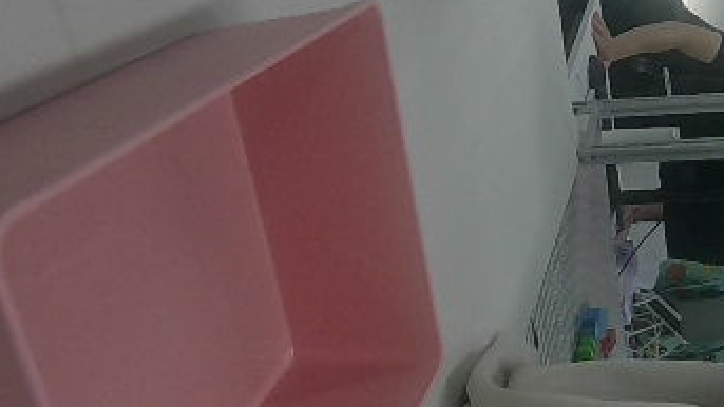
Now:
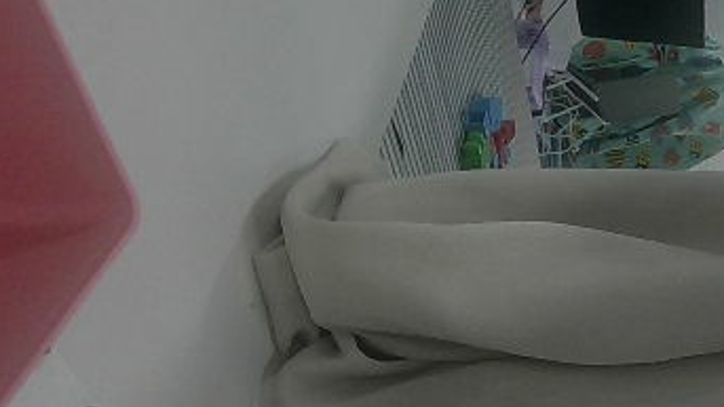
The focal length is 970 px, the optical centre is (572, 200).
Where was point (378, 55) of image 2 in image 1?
[526, 263]
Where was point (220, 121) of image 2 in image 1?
hidden
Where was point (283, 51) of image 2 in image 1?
[471, 254]
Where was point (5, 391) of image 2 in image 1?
out of view
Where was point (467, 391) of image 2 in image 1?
out of view
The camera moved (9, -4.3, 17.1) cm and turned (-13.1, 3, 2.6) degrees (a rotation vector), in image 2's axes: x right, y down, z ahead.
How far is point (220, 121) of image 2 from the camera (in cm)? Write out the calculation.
Match in image 1: hidden, so can't triangulate
Estimated depth ≈ 75.2 cm
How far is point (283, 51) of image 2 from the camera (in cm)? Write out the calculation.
Match in image 1: (471, 254)
Lens distortion: small
With the camera's turn undone = (471, 254) rotated by (13.1, -3, -2.6) degrees = (415, 36)
Disparity in x = 415 - 283 = 132 px
Pixels from centre = 415 - 572 = -157 px
Depth = (focal length * move right - pixels from centre * move ahead) / disparity = (970 * 9 - (-157) * 17.1) / 132 = (8730 - (-2684.7)) / 132 = 11414.7 / 132 = 86.5 cm
